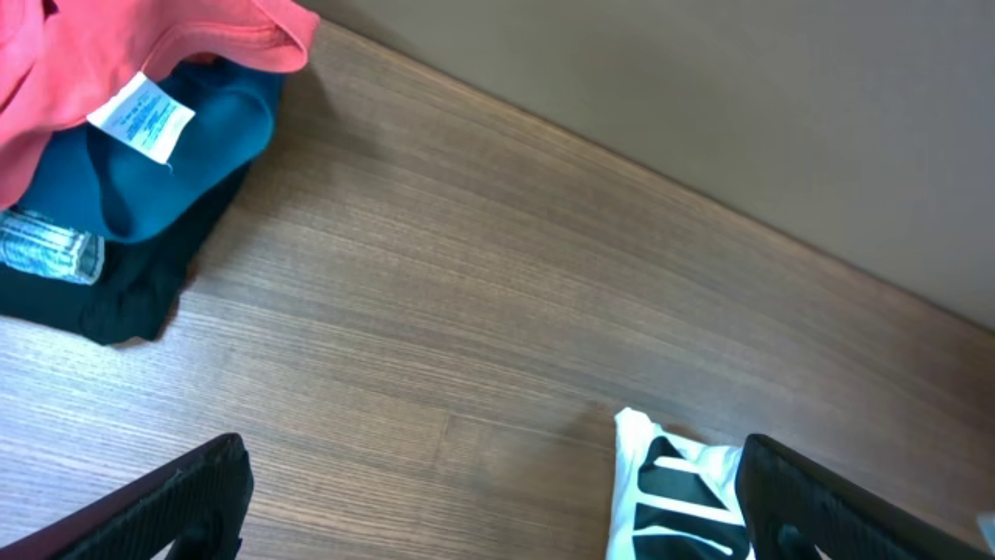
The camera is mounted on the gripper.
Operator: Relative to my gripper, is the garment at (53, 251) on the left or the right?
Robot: left
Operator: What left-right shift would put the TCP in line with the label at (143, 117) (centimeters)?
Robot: 18.2 left
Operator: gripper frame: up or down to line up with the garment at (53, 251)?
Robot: down
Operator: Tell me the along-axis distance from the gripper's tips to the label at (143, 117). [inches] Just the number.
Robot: 7.7
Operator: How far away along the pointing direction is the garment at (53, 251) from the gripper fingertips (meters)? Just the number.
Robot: 0.184
